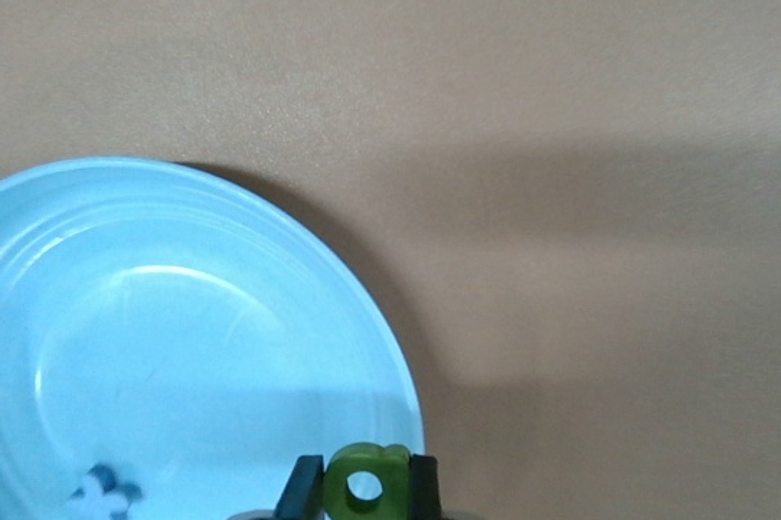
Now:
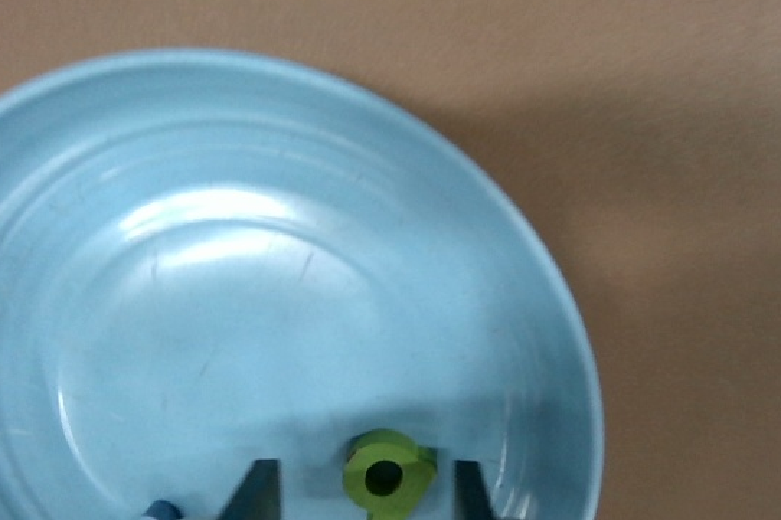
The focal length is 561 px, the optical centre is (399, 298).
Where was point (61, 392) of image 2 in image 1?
[39, 370]
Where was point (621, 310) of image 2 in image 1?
[462, 384]
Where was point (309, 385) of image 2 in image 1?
[227, 398]
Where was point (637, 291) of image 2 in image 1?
[475, 372]
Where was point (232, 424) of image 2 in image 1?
[166, 416]
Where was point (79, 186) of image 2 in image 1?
[77, 226]
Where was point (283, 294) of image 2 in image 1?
[217, 329]
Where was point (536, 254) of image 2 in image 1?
[387, 345]
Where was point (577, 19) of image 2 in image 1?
[456, 176]
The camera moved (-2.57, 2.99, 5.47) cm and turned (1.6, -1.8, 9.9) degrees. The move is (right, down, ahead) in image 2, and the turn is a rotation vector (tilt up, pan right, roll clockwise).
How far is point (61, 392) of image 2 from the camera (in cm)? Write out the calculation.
Match in image 1: (39, 370)
Lens distortion: small
Without the rotation = (39, 370) rotated by (-1.6, 1.8, -9.9) degrees = (80, 443)
Disparity in y = 443 - 392 = 51 px
Pixels from centre = 443 - 298 = 145 px
Depth = (focal length * move down - pixels from centre * move ahead) / disparity = (561 * 2.99 - 145 * 5.47) / 51 = (1677.39 - 793.15) / 51 = 884.24 / 51 = 17.3 cm
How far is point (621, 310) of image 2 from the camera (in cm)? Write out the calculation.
Match in image 1: (462, 384)
Lens distortion: small
Without the rotation = (462, 384) rotated by (-1.6, 1.8, -9.9) degrees = (496, 387)
Disparity in x = 496 - 621 = -125 px
Pixels from centre = 496 - 399 = 97 px
Depth = (focal length * move right - pixels from centre * move ahead) / disparity = (561 * (-2.57) - 97 * 5.47) / (-125) = (-1441.77 - 530.59) / (-125) = -1972.36 / (-125) = 15.8 cm
